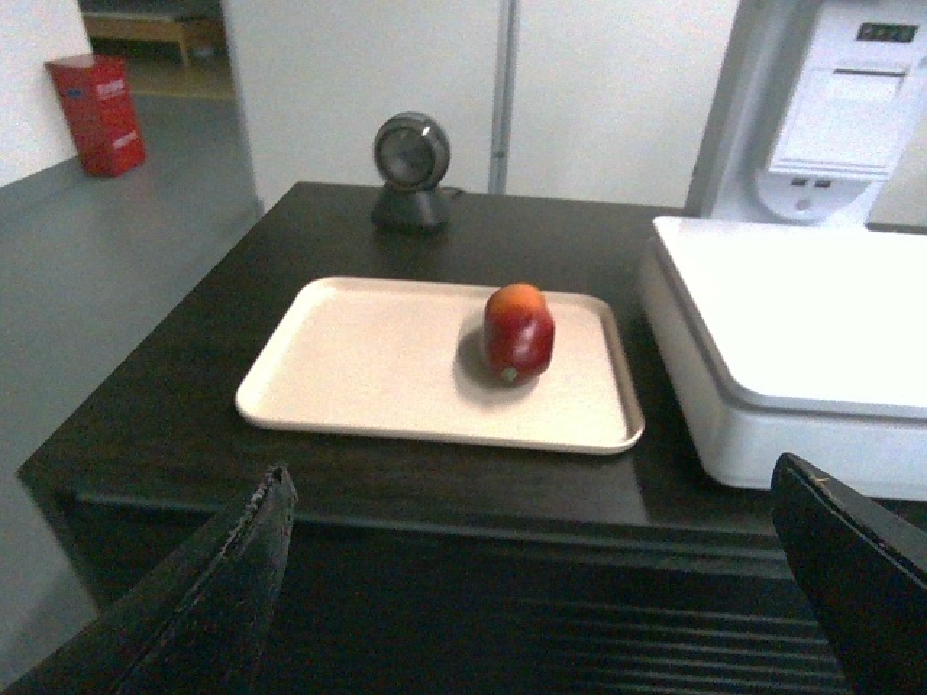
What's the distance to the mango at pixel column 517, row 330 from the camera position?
446 mm
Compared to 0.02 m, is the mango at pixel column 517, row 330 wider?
Yes
